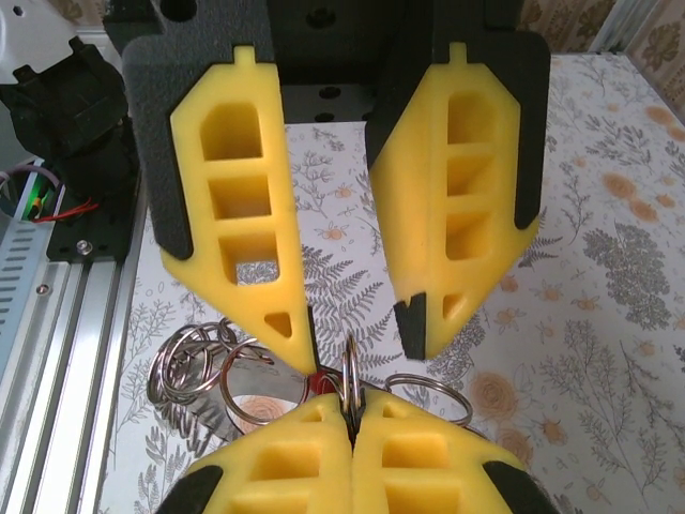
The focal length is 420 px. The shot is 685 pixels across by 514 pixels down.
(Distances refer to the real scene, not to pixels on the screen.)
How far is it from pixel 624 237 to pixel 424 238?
0.473 metres

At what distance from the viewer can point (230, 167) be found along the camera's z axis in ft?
0.255

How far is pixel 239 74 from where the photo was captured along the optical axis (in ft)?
0.248

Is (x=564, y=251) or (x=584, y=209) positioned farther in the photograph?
(x=584, y=209)

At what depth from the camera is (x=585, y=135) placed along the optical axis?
21.77 inches

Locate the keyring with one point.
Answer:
[350,381]

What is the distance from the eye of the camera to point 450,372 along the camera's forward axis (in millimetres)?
364

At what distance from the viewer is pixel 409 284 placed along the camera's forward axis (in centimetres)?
10.1

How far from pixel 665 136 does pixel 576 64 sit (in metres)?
0.175

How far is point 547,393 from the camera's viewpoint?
35.9 centimetres

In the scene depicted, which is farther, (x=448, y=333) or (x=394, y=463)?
(x=448, y=333)

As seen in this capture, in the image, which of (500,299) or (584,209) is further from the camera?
(584,209)

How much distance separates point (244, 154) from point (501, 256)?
0.198 ft

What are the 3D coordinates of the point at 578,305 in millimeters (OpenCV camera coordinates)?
(230, 48, 409)

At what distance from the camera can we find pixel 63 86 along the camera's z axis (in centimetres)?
32.5

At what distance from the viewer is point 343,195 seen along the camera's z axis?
18.28 inches

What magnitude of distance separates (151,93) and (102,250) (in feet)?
1.267

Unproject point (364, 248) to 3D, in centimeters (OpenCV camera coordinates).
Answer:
(1.9, -0.8, 42.8)
